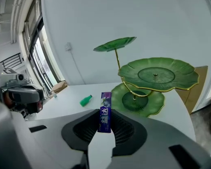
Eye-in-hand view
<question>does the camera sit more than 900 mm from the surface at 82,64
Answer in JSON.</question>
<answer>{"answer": false}</answer>
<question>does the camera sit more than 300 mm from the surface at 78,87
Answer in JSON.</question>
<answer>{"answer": true}</answer>
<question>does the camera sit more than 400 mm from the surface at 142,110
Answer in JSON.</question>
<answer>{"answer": false}</answer>
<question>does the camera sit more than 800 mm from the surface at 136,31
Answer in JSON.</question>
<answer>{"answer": false}</answer>
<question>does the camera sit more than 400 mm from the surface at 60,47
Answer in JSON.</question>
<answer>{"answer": true}</answer>
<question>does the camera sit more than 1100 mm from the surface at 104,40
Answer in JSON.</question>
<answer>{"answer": false}</answer>
